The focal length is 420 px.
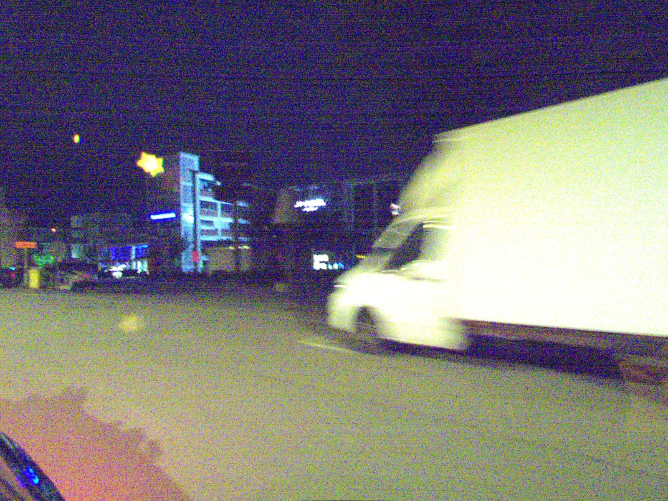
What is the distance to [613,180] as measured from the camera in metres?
4.17

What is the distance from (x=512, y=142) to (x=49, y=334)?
9204 millimetres

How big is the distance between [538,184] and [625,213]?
0.91 m

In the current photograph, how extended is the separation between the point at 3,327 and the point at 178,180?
63.5 metres

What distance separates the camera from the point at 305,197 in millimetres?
32819

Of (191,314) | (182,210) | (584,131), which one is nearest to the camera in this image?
(584,131)

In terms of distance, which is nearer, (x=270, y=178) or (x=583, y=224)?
(x=583, y=224)

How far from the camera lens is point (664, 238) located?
3901mm

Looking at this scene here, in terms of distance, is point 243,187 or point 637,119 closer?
point 637,119

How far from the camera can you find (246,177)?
99.1ft

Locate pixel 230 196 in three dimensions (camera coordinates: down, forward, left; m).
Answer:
(-3.76, 29.92, 7.38)

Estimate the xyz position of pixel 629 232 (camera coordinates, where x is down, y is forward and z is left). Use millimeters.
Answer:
(-175, 4087, -2968)

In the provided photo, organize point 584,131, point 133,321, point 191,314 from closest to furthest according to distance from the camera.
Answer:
point 584,131 < point 133,321 < point 191,314

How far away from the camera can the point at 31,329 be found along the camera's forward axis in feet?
31.0

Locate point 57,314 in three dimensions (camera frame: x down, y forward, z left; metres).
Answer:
(1.75, 11.91, 7.73)

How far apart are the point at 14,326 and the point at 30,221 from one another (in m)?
27.6

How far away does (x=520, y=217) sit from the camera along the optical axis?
482 centimetres

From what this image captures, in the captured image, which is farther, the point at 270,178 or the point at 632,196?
the point at 270,178

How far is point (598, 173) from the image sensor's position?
4301 mm

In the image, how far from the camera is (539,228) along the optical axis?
4694mm

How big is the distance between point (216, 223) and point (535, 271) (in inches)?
2923

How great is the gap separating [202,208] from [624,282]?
77149mm

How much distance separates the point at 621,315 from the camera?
13.5 feet
